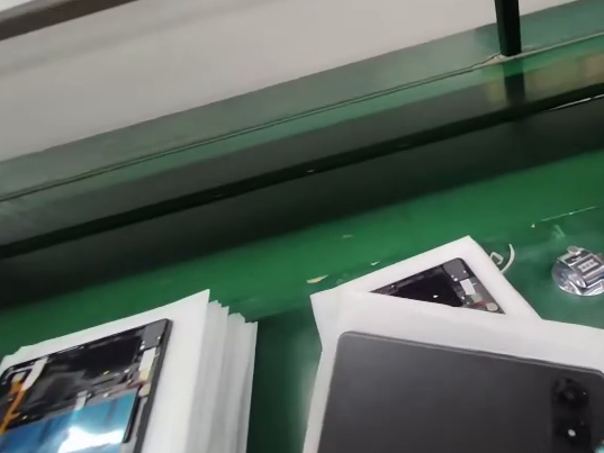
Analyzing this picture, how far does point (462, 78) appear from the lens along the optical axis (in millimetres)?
712

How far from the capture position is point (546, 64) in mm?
713

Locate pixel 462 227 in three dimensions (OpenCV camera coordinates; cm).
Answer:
(21.0, 0.6, 43.5)

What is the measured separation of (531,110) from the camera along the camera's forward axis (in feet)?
1.766

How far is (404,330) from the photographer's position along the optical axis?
9.01 inches

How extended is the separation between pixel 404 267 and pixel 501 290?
0.106 m

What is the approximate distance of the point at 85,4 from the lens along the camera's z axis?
0.533m

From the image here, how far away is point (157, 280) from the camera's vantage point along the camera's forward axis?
0.661m

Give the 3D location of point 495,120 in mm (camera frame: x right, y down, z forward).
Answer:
(370, -269, 578)

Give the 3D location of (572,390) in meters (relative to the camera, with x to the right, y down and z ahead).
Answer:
(0.137, 0.113, 0.168)

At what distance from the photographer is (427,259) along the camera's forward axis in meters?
0.379

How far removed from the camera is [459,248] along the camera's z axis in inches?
14.57

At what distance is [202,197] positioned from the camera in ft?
2.501
